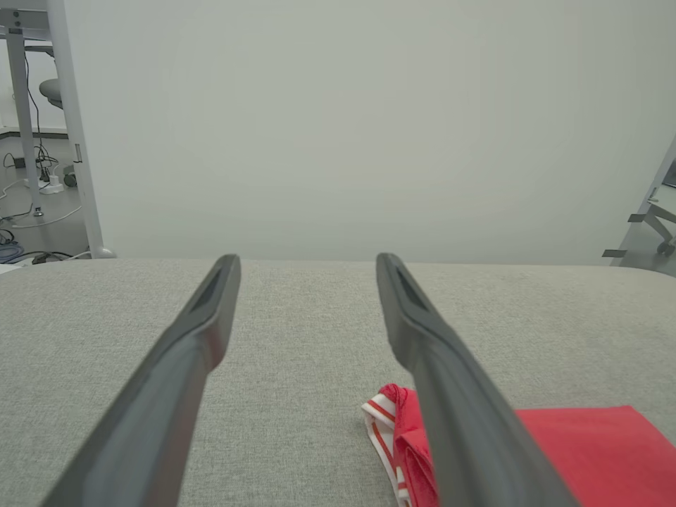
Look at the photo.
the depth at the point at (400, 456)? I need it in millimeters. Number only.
223

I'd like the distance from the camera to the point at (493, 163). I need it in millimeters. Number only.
712

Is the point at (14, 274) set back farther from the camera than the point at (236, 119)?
No.

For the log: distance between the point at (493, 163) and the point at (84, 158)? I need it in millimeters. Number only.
784

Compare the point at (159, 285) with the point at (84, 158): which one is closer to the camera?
point at (159, 285)

